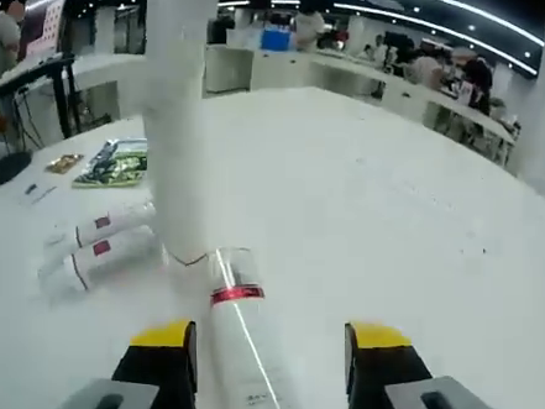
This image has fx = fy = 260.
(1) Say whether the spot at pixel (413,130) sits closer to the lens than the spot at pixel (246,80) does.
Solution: yes
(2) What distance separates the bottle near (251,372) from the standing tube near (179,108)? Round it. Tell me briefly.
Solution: Roughly 0.15m in a straight line.
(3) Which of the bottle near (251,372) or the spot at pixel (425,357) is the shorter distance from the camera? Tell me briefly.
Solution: The bottle near (251,372).
